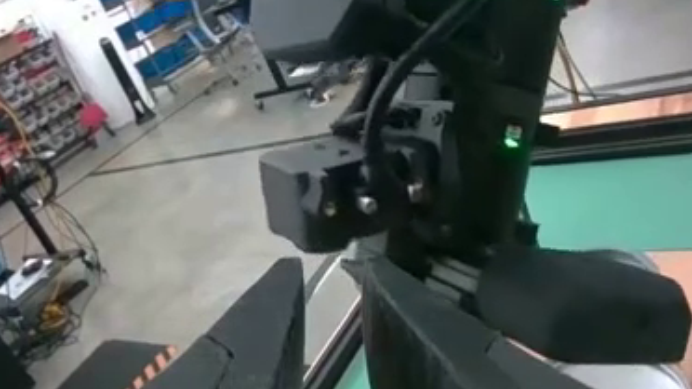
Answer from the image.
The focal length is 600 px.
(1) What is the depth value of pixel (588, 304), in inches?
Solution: 6.9 in
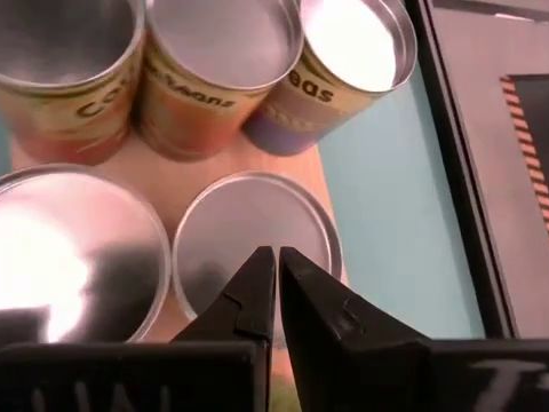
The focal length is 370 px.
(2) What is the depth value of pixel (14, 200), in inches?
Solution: 4.2 in
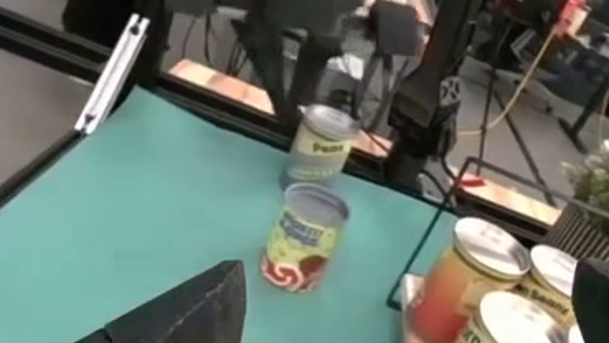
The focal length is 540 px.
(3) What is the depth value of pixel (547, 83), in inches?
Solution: 167.7 in
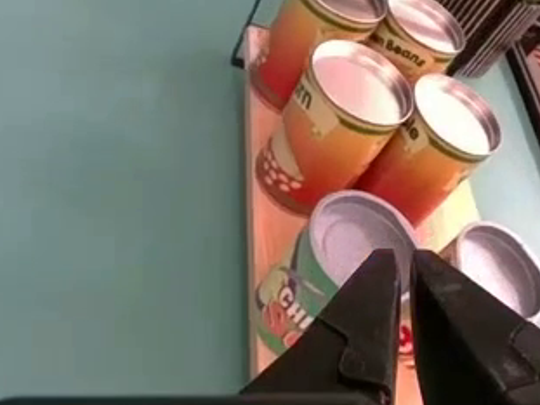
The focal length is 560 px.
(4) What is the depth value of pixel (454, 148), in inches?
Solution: 12.8 in
